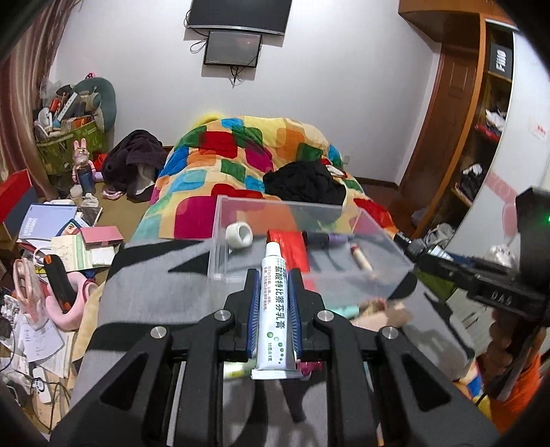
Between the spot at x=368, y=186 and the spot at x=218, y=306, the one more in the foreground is the spot at x=218, y=306.
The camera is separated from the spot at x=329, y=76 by 1.5 metres.
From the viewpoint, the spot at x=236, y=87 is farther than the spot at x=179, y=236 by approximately 1.0 metres.
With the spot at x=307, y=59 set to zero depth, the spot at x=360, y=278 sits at -1.1 metres.
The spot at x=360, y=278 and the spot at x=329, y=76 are 1.8 metres apart.
